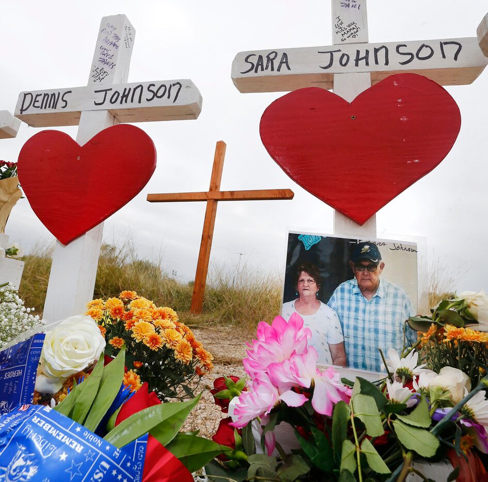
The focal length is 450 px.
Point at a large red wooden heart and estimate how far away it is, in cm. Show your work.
Location: (362, 140)
Endpoints: (269, 153), (459, 125)
Apparent size = sqrt((459 - 269)**2 + (153 - 125)**2) = 192 px
Actual size ~ 39.6 cm
Distance from the camera = focal length * actual size / apparent size = 450 * 39.6 / 192 = 92.8 cm
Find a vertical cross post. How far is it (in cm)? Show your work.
Location: (91, 122)
Endpoints: (64, 316), (118, 15)
Apparent size = sqrt((118 - 64)**2 + (316 - 15)**2) = 306 px
Actual size ~ 75.2 cm
Distance from the camera = focal length * actual size / apparent size = 450 * 75.2 / 306 = 110.6 cm
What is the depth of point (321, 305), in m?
0.83
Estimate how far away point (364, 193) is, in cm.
89.3
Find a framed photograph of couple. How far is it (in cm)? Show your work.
Location: (353, 294)
Endpoints: (286, 251), (416, 336)
Apparent size = sqrt((416 - 286)**2 + (336 - 251)**2) = 155 px
Actual size ~ 29.0 cm
Distance from the camera = focal length * actual size / apparent size = 450 * 29.0 / 155 = 84.2 cm
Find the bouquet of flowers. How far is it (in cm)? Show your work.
Location: (152, 342)
Endpoints: (95, 299), (200, 376)
Apparent size = sqrt((200 - 95)**2 + (376 - 299)**2) = 130 px
Actual size ~ 27.7 cm
Distance from the camera = focal length * actual size / apparent size = 450 * 27.7 / 130 = 95.9 cm
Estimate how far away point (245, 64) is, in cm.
102.4
